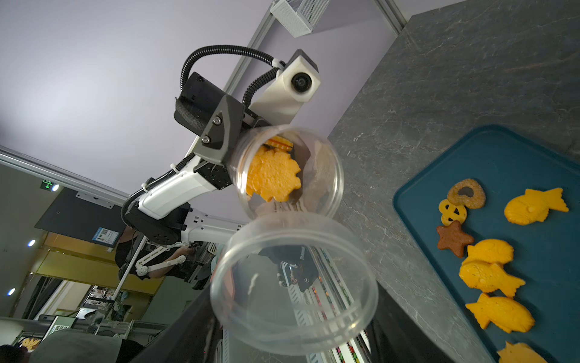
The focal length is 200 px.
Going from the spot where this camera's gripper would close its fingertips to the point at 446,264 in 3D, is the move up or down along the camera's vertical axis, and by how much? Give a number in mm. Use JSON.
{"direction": "down", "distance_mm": 83}

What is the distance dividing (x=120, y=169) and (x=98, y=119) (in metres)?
0.149

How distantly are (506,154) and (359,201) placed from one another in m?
0.282

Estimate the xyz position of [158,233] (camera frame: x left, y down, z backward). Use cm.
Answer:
(28.7, 11.4, -43.9)

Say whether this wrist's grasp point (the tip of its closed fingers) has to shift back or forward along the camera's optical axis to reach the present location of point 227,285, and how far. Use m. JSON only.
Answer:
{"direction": "back", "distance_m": 0.022}

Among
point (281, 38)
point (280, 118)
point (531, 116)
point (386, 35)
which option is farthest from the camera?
point (386, 35)

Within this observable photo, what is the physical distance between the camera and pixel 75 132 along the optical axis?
0.595m

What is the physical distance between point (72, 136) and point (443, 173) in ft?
3.170

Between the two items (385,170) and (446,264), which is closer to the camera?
(446,264)

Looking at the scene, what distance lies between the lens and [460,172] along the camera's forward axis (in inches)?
14.66

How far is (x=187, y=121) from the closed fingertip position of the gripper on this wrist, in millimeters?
232

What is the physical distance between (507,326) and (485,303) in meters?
0.026

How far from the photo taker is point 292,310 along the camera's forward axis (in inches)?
3.10

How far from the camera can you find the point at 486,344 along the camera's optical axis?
0.852ft

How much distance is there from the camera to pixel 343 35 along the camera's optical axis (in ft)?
2.263

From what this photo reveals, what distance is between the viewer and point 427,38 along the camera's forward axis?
0.590m

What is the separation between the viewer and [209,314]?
3.25 inches

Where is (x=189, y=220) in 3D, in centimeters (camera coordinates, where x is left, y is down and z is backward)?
(24.0, 9.7, -47.5)

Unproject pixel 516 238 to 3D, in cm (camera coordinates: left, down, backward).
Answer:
(-31.4, 8.1, -28.3)

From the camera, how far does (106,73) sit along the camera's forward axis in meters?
0.565

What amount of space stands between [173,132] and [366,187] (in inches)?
24.33

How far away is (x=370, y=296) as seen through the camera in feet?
0.231

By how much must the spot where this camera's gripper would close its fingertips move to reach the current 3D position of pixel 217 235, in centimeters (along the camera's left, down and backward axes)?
(18.5, 8.6, -40.8)

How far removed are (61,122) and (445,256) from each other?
3.206ft

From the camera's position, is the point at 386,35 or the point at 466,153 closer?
the point at 466,153

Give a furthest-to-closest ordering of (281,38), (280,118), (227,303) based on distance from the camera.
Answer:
(281,38) > (280,118) > (227,303)

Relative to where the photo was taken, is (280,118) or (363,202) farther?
(363,202)
